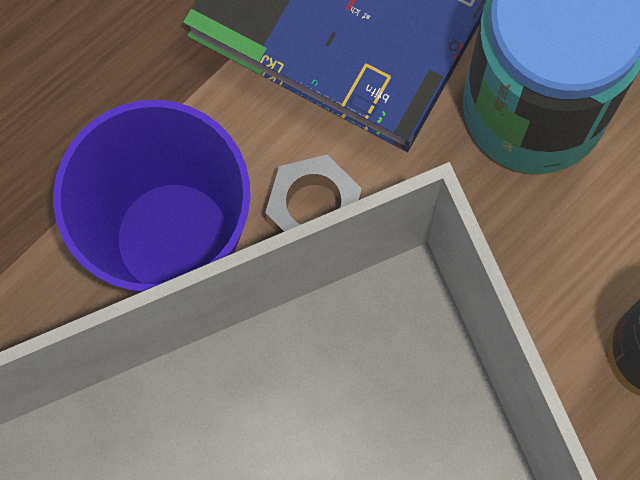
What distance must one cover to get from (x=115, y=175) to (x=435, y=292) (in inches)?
6.00

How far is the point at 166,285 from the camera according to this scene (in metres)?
0.60

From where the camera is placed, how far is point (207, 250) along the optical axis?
2.384 ft

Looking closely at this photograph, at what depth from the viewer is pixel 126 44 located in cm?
75.3

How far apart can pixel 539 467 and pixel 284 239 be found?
0.526 feet

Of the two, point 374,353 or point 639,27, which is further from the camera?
point 374,353

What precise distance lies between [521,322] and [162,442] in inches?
7.53

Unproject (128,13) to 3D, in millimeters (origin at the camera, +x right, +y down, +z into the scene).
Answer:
(-91, -107, 756)

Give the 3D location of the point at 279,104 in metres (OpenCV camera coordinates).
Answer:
(-0.019, -0.063, 0.745)

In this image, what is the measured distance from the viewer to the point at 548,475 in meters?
0.66

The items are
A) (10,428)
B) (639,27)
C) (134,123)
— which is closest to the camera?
(639,27)

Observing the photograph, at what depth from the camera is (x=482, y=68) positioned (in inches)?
25.73

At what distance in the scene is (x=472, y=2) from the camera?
0.73m

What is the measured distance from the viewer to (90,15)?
75.6 cm

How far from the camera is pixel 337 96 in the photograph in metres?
0.72

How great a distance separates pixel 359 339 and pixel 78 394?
0.13 metres

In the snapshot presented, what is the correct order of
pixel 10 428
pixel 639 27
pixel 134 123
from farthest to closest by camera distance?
pixel 10 428 → pixel 134 123 → pixel 639 27

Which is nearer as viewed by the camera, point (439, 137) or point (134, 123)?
point (134, 123)

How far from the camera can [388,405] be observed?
0.71 metres

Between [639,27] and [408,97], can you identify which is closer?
[639,27]

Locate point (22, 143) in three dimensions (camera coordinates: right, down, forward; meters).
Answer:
(-0.138, -0.045, 0.744)

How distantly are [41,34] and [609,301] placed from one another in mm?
292
